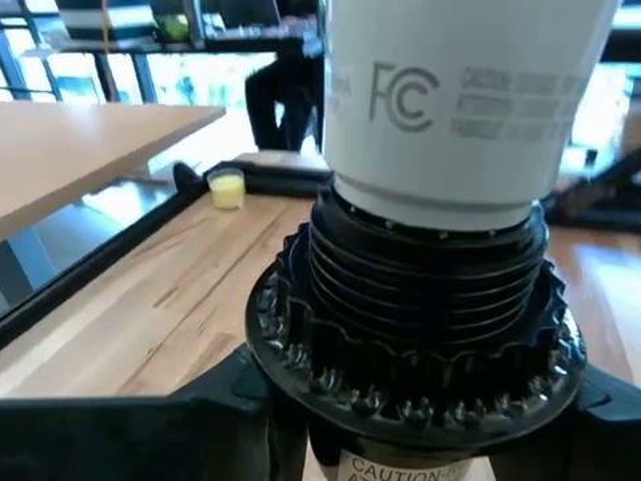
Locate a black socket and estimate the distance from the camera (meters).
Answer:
(410, 354), 0.059 meters

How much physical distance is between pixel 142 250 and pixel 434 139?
559 mm

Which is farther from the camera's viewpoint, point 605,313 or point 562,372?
point 605,313

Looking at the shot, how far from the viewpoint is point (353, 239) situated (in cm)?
6.3

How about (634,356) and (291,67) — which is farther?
(291,67)

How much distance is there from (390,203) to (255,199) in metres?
0.619

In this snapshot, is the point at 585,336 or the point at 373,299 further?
the point at 585,336

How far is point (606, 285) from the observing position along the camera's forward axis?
43.2cm

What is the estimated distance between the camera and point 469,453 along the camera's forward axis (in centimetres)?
5.8

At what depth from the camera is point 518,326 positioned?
6.5 cm

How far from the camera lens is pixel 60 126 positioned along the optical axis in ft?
2.755

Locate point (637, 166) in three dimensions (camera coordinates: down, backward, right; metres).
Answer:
(-0.087, -0.484, 0.370)

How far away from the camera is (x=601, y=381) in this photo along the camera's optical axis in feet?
0.203

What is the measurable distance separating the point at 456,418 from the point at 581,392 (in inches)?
0.75

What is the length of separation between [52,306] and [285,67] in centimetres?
204.4

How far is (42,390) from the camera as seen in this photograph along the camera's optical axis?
37.1 cm

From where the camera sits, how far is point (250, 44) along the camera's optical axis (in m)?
2.039

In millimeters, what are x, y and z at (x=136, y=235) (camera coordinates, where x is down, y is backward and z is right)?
(-6, -575, -240)
